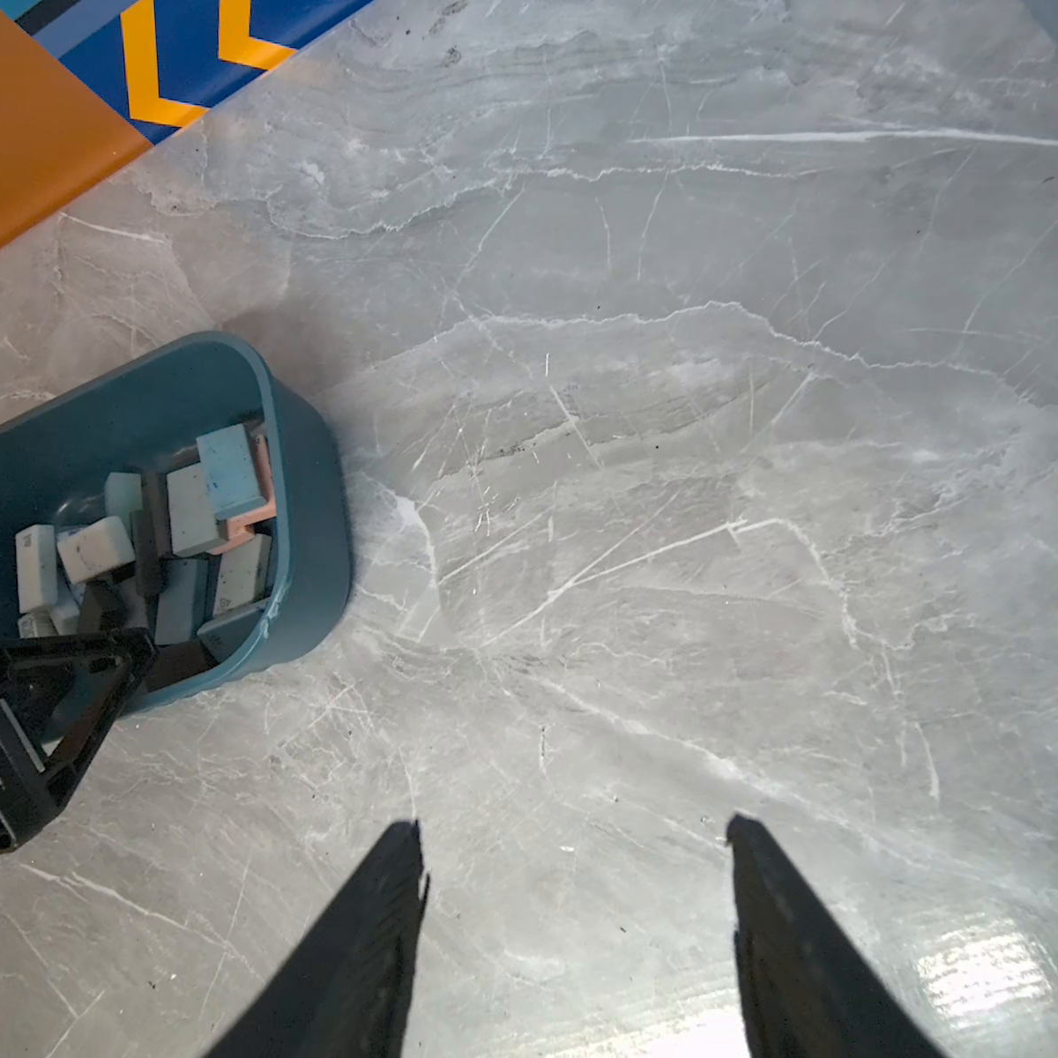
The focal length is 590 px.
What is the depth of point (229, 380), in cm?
32.5
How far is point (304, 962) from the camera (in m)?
0.067
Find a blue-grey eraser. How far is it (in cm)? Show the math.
Position in the image: (227, 453)
Edge pixels: (217, 431), (241, 514)
Apparent size = √((241 − 217)² + (514 − 431)²) = 86 px
Real size ≈ 4.7 cm
Distance from the camera = focal length × real size / apparent size = 590 × 4.7 / 86 = 32.2 cm
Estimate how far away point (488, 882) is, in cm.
27.4
